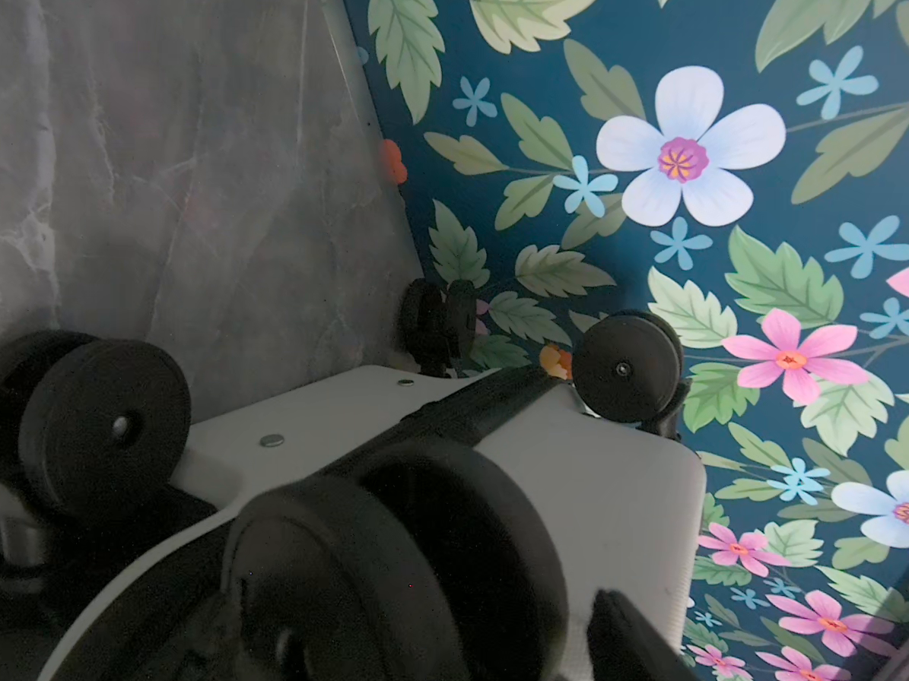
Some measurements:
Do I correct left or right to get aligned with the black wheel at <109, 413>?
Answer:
Left
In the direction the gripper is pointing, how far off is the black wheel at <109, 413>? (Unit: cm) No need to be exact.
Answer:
9 cm
